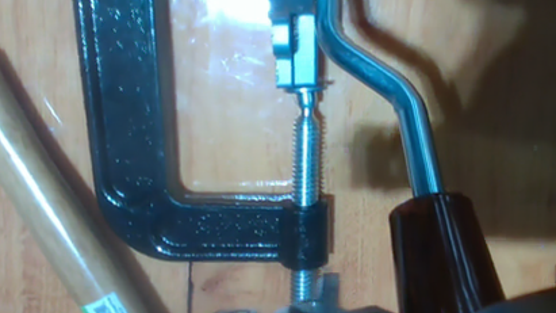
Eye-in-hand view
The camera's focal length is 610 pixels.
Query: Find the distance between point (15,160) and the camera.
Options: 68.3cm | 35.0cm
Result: 35.0cm
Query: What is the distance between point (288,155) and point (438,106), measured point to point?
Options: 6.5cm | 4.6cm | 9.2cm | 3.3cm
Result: 9.2cm
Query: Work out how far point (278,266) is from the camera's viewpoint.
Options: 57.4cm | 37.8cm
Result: 37.8cm
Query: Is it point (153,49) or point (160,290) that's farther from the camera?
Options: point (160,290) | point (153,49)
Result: point (160,290)
